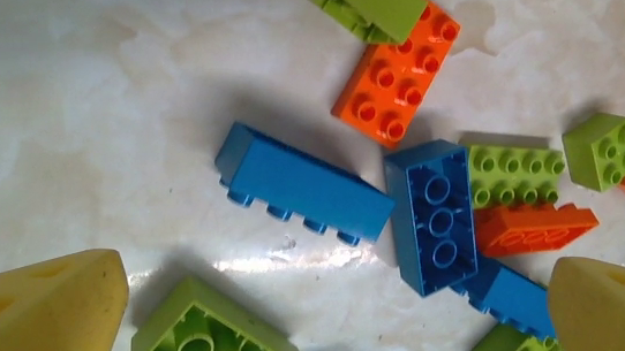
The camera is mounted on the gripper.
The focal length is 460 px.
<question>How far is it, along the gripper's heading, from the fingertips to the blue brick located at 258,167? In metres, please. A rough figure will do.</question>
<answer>0.06 metres</answer>
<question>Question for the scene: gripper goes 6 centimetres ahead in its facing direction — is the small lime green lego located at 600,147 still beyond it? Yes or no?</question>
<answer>yes</answer>
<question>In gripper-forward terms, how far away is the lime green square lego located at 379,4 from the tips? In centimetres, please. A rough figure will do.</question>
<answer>9 centimetres</answer>
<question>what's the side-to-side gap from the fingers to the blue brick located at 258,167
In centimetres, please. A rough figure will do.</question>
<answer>3 centimetres to the left</answer>
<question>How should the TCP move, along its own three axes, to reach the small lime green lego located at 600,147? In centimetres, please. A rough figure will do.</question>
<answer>14 centimetres to the right / 5 centimetres down / 14 centimetres forward</answer>
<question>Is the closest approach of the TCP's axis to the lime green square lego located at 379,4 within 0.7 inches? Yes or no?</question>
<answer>no</answer>
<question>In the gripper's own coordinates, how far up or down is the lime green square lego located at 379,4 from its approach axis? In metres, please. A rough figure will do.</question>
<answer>0.04 metres up</answer>
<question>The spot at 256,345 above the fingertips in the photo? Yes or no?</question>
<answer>no</answer>
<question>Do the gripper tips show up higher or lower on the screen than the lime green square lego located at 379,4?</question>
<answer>lower</answer>
